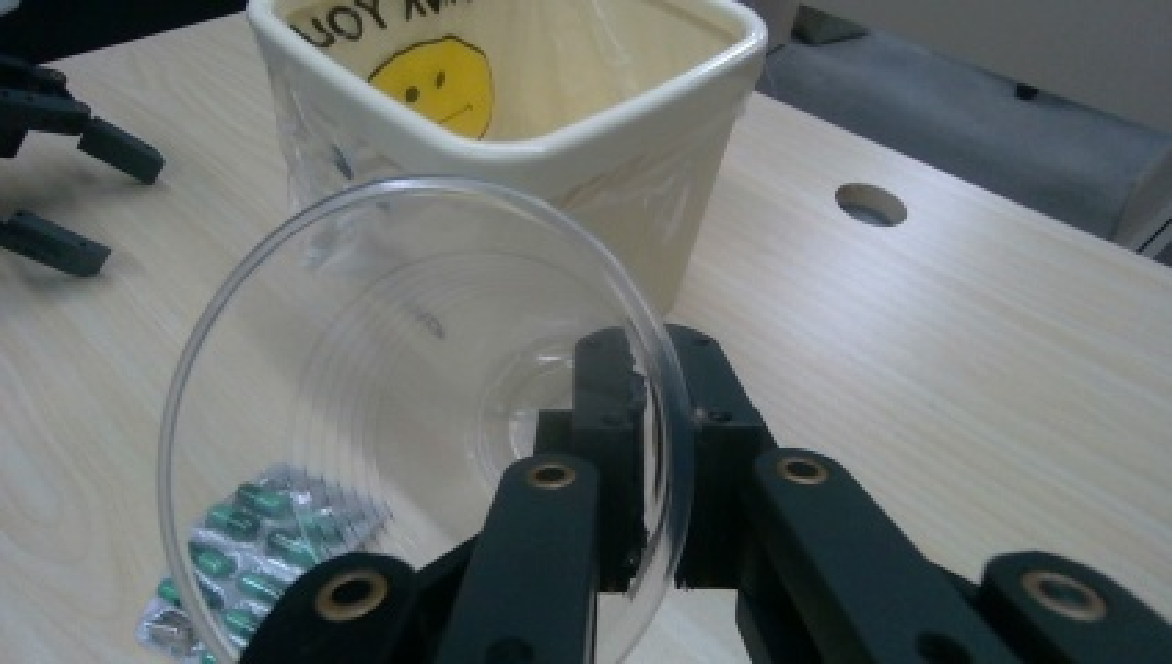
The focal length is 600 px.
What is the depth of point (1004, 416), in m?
0.303
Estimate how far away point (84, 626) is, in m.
0.213
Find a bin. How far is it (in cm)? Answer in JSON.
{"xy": [568, 100], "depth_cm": 33.8}
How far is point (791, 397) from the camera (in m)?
0.301
